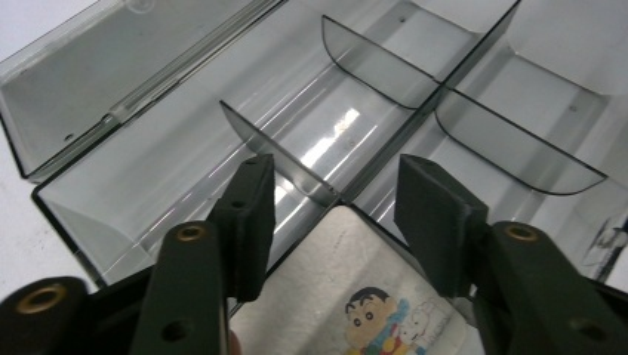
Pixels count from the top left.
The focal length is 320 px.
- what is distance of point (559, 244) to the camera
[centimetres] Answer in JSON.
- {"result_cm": 11.7}
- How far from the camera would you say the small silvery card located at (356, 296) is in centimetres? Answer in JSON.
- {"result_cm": 9.3}
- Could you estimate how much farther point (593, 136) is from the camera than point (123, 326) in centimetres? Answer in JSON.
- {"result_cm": 7.8}
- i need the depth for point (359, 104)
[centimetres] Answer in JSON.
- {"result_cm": 14.8}
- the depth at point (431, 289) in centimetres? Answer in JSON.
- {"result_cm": 9.9}
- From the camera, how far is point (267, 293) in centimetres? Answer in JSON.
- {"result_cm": 8.9}
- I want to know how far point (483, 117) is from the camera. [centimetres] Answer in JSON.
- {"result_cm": 13.9}
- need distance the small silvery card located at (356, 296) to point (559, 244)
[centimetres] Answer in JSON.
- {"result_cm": 8.2}
